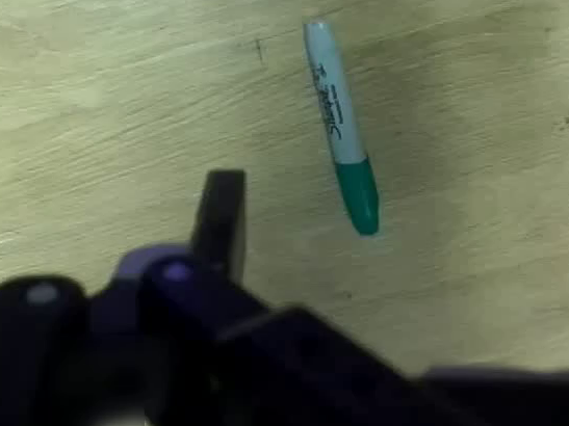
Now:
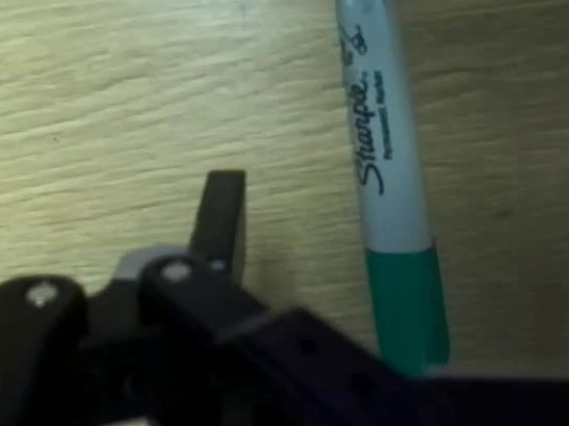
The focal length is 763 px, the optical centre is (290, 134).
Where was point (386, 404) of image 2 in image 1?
on the gripper
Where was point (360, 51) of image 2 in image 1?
[322, 75]
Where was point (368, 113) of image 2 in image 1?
[330, 103]
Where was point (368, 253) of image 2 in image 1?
[335, 165]
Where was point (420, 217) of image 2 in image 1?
[359, 146]
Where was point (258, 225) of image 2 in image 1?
[281, 156]
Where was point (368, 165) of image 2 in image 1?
[332, 126]
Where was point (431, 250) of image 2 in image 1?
[366, 160]
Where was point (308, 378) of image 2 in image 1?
on the gripper
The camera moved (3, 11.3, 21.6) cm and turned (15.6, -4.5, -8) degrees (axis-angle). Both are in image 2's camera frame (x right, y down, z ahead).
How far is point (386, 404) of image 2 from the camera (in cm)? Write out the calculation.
Match in image 1: it moves with the camera, so can't triangulate
Estimated depth: about 8.2 cm
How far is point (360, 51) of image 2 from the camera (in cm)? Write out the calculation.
Match in image 1: (322, 75)
Lens distortion: small
Corrected for the turn = (322, 75) rotated by (-15.6, 4.5, 8) degrees = (377, 294)
Shift in y = 294 - 51 = 243 px
Pixels from centre = 294 - 134 = 160 px
Depth = (focal length * move down - pixels from centre * move ahead) / shift = (763 * 11.3 - 160 * 21.6) / 243 = (8621.9 - 3456) / 243 = 5165.9 / 243 = 21.3 cm
